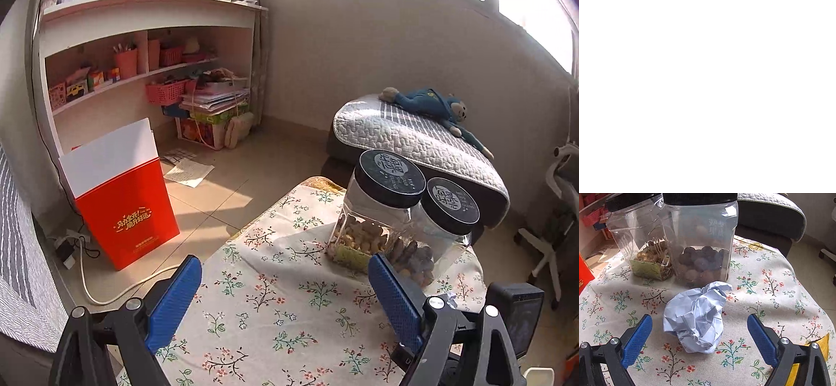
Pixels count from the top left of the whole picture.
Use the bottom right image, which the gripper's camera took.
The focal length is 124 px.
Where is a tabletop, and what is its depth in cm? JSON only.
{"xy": [770, 291], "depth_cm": 19.2}
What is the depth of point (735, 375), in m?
0.117
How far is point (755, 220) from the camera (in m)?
0.350
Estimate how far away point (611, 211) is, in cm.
11.0
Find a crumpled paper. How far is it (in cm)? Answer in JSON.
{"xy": [695, 318], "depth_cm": 9.3}
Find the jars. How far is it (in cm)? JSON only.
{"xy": [700, 231], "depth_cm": 12.8}
